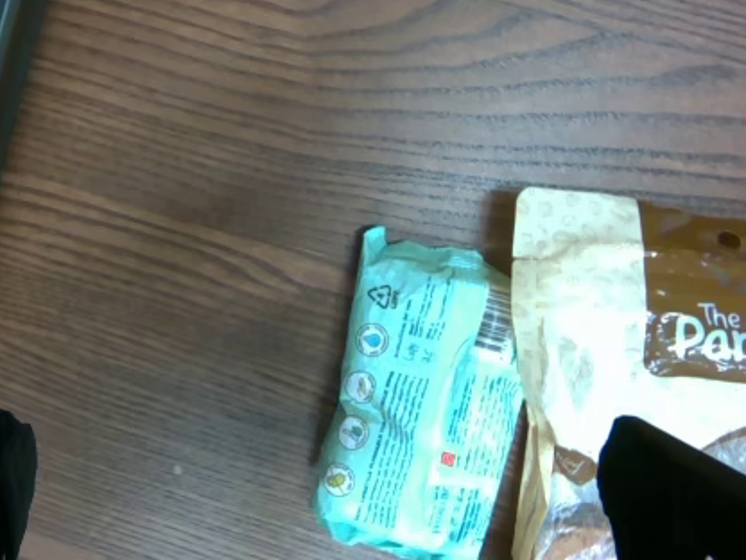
(1) What's the remaining forward stroke to the teal packet near (x=420, y=437), in inches? Number only.
Solution: 3.9
(2) How far sideways must you move the gripper to be aligned with the teal packet near (x=420, y=437), in inches? Number only. Use signs: + is right.
Solution: 1.7
(3) Is the gripper going to be short of the beige bag near (x=698, y=318) even after moving 7 inches in the direction it points? (yes/no)
Solution: no
(4) how far is the beige bag near (x=698, y=318) off the gripper centerline, left or right, in inches? Number only. Positive means right.
Solution: 5.3
